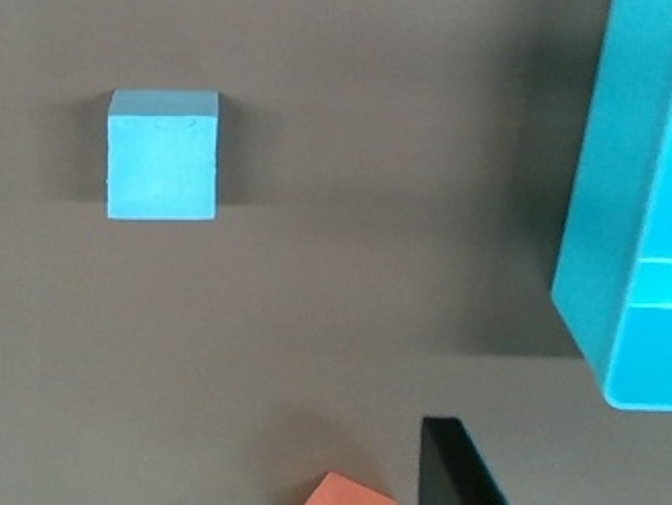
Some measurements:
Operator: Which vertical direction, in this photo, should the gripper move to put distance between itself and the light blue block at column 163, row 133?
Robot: Down.
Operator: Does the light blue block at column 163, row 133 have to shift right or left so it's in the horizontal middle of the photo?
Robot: Right.
